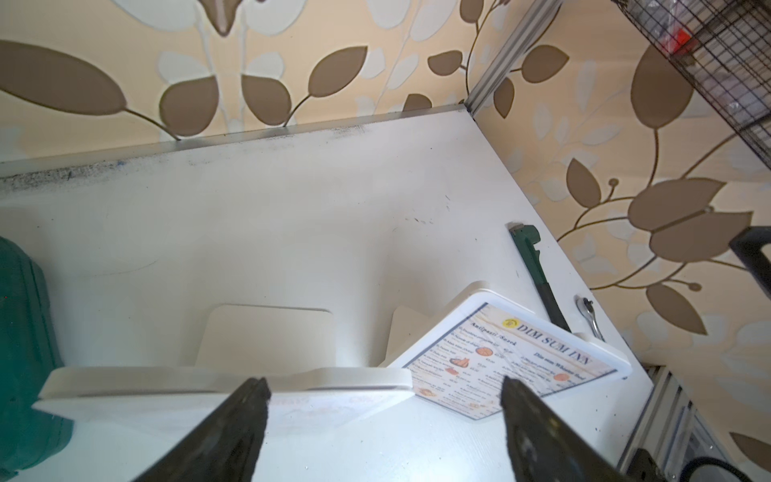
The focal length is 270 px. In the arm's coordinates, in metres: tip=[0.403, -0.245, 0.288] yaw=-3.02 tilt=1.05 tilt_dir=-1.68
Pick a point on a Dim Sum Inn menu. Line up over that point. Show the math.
Dim Sum Inn menu: at (491, 348)
Spot straight below the gripper: (342, 398)
Error right in the picture ≈ 0.151 m
Error up in the picture ≈ 0.041 m
Picture right, in the arm's axes = (cos(yaw), sin(yaw)) = (cos(-3.02), sin(-3.02)) = (-0.993, -0.121)
Picture up, in the arm's axes = (-sin(yaw), cos(yaw)) = (0.121, -0.993)
Move = error right · picture right + error up · picture up = 0.151 · (-0.993, -0.121) + 0.041 · (0.121, -0.993) = (-0.145, -0.059) m
Goal = tip + move = (0.403, -0.245) + (-0.145, -0.059) = (0.258, -0.304) m
Distance to move = √((-0.145)² + (-0.059)²) = 0.157 m
Already lined up (within 0.02 m)? 0.157 ≥ 0.02, so no
